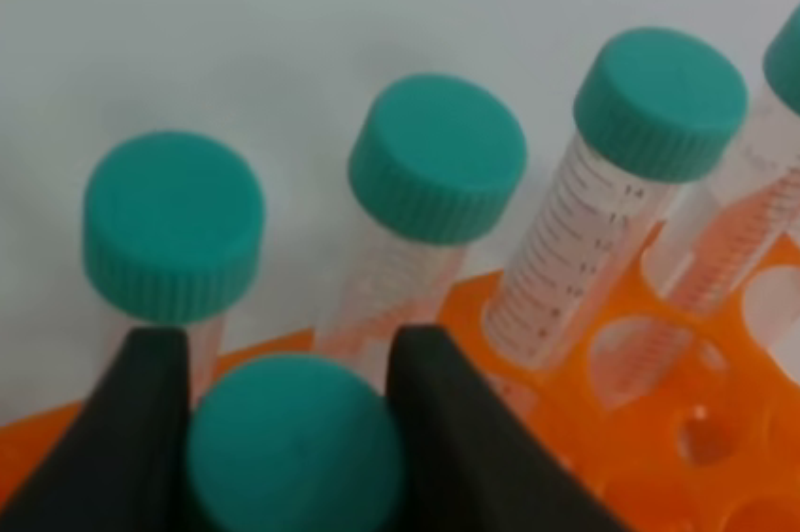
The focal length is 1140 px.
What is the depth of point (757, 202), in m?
0.187
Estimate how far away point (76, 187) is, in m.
0.293
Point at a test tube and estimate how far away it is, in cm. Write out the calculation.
Pixel: (295, 461)
Edge pixels: (185, 465), (404, 465)
Size in the image = 404 - 185 = 219 px
Real size ≈ 2.0 cm
Depth = focal length * real size / size in the image = 1140 * 2.0 / 219 = 10.4 cm
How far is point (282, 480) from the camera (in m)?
0.101
